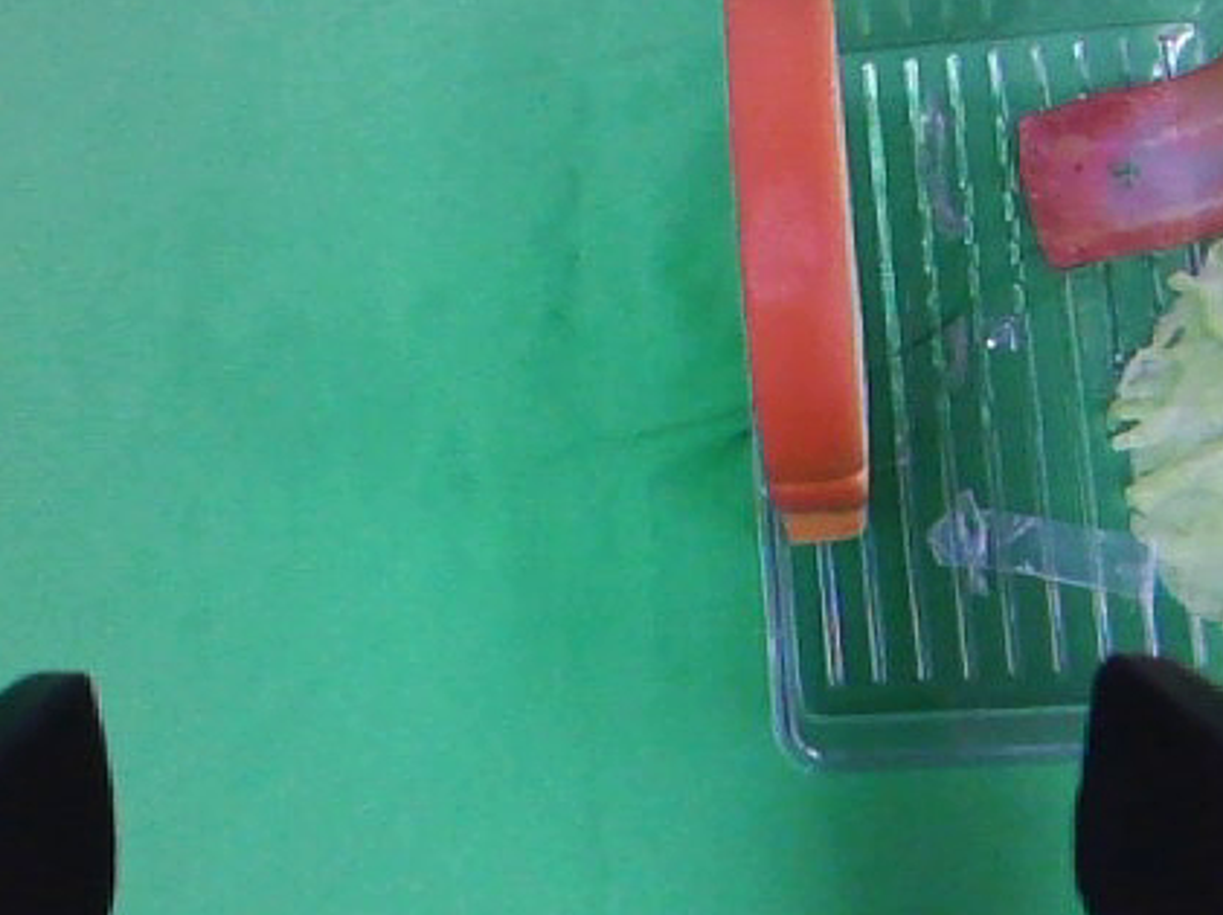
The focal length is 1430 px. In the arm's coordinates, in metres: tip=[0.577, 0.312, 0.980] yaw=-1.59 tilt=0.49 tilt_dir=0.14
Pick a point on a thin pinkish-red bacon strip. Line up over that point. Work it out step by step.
Thin pinkish-red bacon strip: pixel (1154, 164)
Spot straight below the gripper: (647, 633)
Error right in the picture ≈ 0.129 m
Error up in the picture ≈ 0.123 m
Picture right, in the arm's axes = (cos(yaw), sin(yaw)) = (cos(-1.59), sin(-1.59)) = (-0.019, -1.000)
Picture up, in the arm's axes = (-sin(yaw), cos(yaw)) = (1.000, -0.019)
Move = error right × picture right + error up × picture up = 0.129 × (-0.019, -1.000) + 0.123 × (1.000, -0.019) = (0.121, -0.131) m
Target = tip + move = (0.577, 0.312) + (0.121, -0.131) = (0.698, 0.181) m
Distance to move = √(0.121² + (-0.131)²) = 0.178 m
Lined up to begin with (within 0.02 m)? 0.178 ≥ 0.02, so no
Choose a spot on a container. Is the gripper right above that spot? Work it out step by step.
Container: pixel (986, 10)
Spot straight below the gripper: (647, 633)
Error right in the picture ≈ 0.085 m
Error up in the picture ≈ 0.162 m
Picture right, in the arm's axes = (cos(yaw), sin(yaw)) = (cos(-1.59), sin(-1.59)) = (-0.019, -1.000)
Picture up, in the arm's axes = (-sin(yaw), cos(yaw)) = (1.000, -0.019)
Move = error right × picture right + error up × picture up = 0.085 × (-0.019, -1.000) + 0.162 × (1.000, -0.019) = (0.160, -0.088) m
Target = tip + move = (0.577, 0.312) + (0.160, -0.088) = (0.737, 0.224) m
Distance to move = √(0.160² + (-0.088)²) = 0.183 m
Lined up (within 0.02 m)? 0.183 ≥ 0.02, so no
